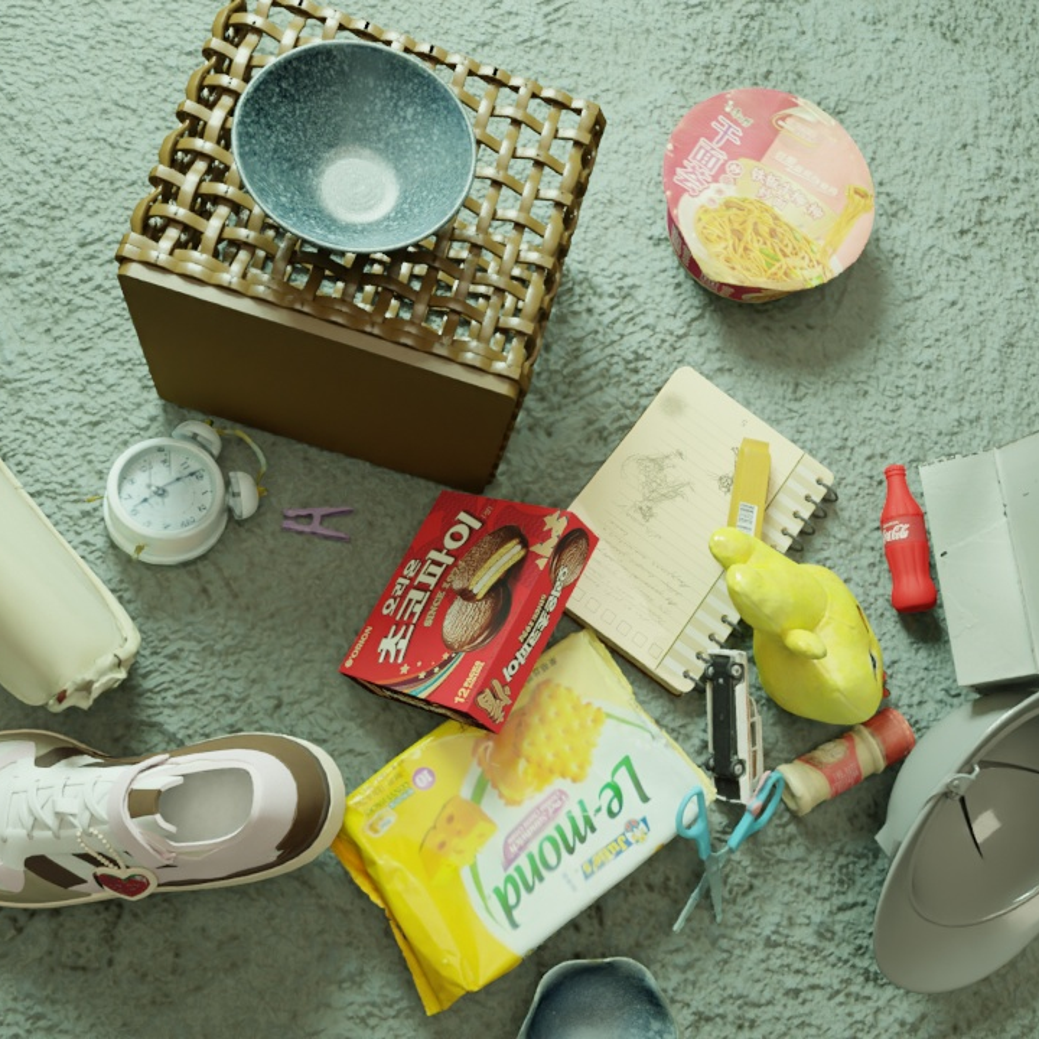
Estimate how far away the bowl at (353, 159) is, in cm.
78.1
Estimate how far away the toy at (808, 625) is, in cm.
96.2
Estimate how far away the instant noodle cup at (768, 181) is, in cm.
109.1
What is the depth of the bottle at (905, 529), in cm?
106.7
